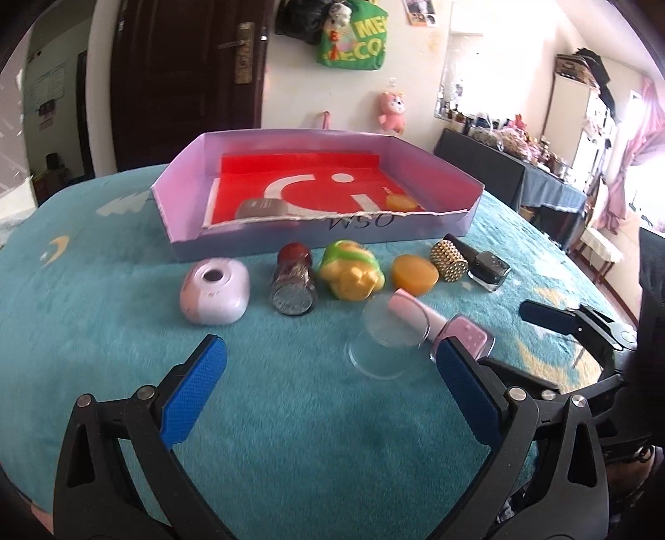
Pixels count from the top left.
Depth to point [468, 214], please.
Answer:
Approx. 23.9 centimeters.
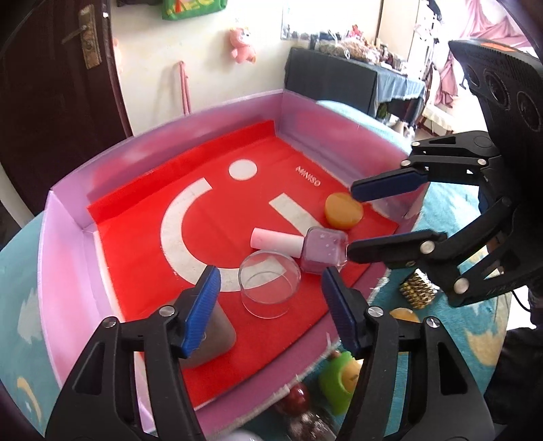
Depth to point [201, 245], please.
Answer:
Approx. 16.8 centimeters.
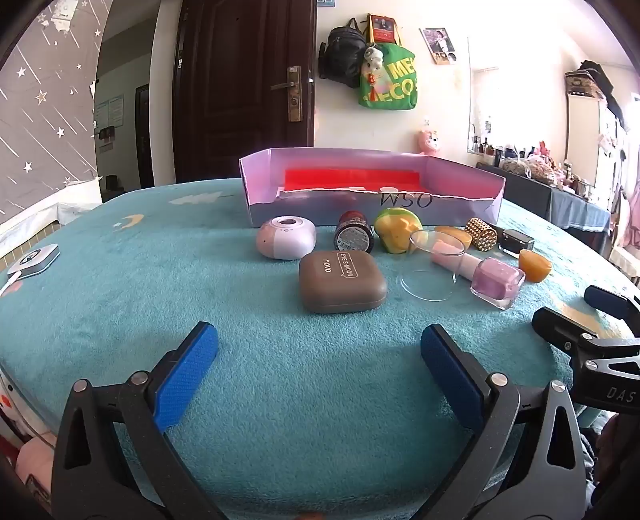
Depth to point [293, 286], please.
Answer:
Approx. 15.1 centimeters.
